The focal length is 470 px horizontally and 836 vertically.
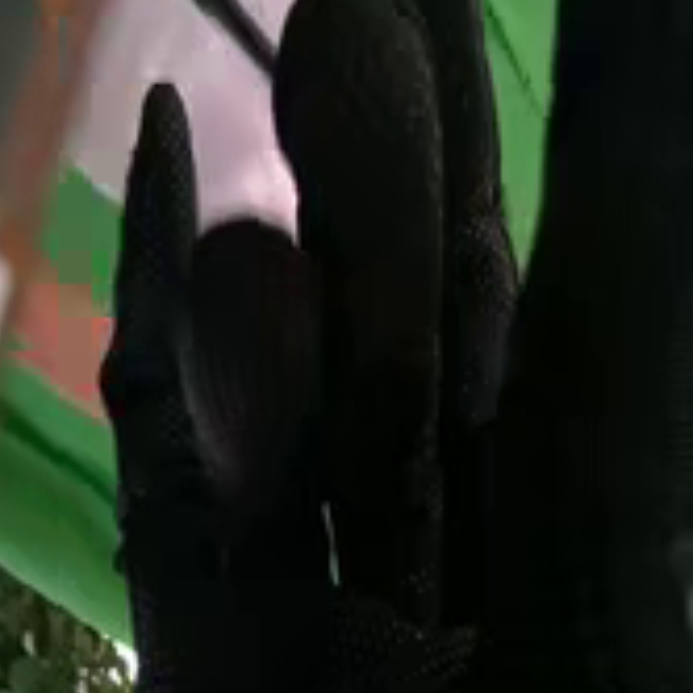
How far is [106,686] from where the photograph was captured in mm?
2587

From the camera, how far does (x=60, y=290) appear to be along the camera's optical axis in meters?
0.672

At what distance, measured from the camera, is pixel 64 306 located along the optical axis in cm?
67.4

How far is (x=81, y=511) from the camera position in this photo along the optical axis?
4.391ft

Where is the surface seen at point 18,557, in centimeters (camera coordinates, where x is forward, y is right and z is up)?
(129.8, -93.3, -33.8)

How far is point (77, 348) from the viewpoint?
67.8cm

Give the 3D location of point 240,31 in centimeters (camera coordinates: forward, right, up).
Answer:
(39.2, -9.0, 14.9)

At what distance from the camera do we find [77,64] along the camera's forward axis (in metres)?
0.332

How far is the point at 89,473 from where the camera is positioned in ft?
4.369

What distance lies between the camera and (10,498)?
4.205 ft

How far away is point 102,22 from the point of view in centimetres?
35.1
